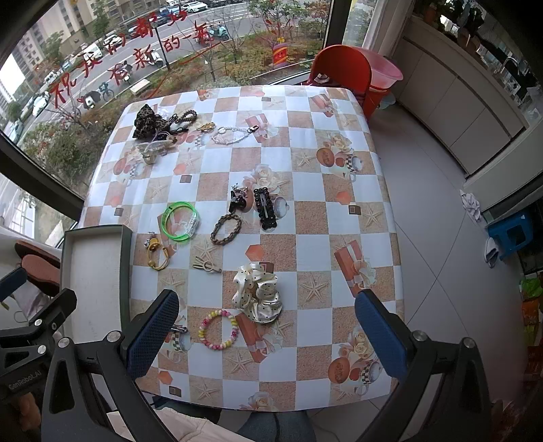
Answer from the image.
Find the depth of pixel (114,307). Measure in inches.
12.8 in.
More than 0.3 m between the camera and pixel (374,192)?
Yes.
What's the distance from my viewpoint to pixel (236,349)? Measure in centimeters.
31.6 cm.
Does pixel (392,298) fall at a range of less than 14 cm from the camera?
No.
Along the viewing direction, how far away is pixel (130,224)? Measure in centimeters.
38.2 cm.
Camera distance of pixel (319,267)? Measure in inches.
14.1 in.
